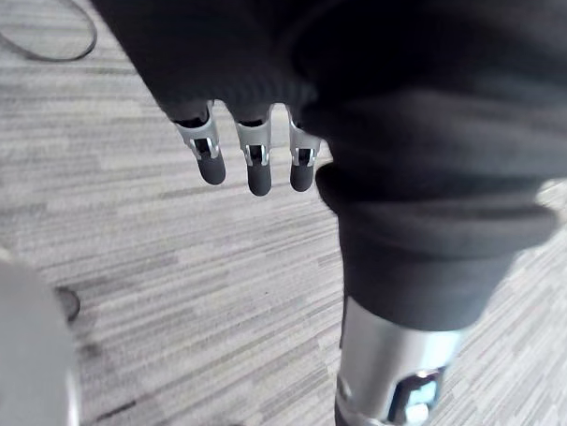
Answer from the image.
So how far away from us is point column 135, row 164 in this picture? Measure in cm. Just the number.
58.6
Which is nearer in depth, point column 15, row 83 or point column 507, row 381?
point column 15, row 83
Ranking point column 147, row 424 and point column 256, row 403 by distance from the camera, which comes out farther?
point column 256, row 403
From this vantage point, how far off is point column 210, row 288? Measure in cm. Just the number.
59.3
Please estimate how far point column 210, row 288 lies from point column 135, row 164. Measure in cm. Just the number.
29.6
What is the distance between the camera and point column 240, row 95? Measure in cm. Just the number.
8.2
